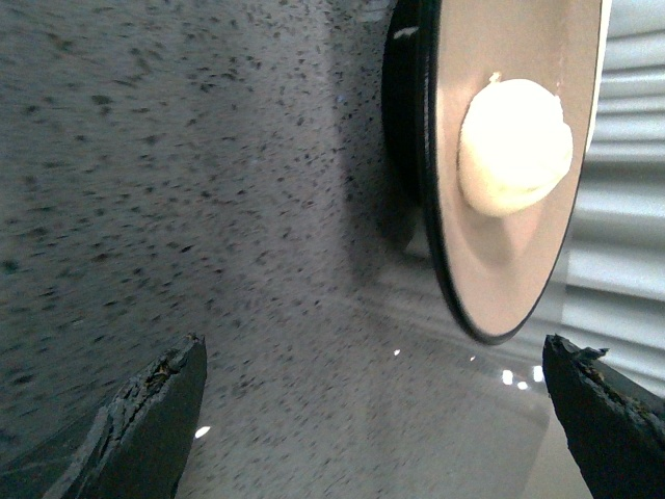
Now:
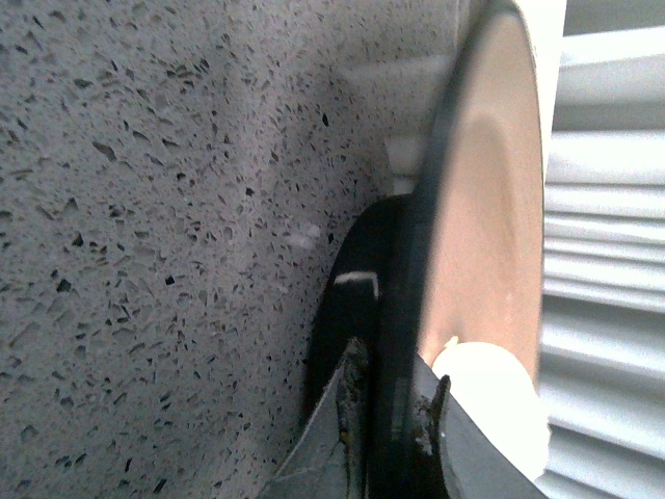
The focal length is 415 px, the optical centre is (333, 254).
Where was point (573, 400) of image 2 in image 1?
[643, 268]
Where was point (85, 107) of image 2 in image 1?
out of view
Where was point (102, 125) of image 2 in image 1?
out of view
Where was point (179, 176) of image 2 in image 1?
out of view
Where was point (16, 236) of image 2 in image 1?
out of view
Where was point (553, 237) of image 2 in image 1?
[626, 97]
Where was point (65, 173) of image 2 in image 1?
out of view
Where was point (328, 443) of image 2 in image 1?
on the gripper
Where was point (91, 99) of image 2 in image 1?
out of view
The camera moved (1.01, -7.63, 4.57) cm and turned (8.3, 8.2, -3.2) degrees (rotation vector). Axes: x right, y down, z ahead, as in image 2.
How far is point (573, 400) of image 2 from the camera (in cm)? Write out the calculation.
Match in image 1: (643, 268)
Lens distortion: small
With the camera's turn undone = (643, 268) rotated by (-8.3, -8.2, 3.2) degrees = (560, 340)
Disparity in y = 340 − 400 = -60 px
Pixels from centre = 340 − 254 = 86 px
Depth = (focal length × move down − pixels from centre × move ahead) ÷ disparity = (415 × (-7.63) − 86 × 4.57) ÷ (-60) = (-3166.45 − 393.02) ÷ (-60) = -3559.47 ÷ (-60) = 59.3 cm
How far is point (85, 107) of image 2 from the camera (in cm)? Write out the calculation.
Match in image 1: out of view, so can't triangulate
Estimated depth ≈ 6.8 cm
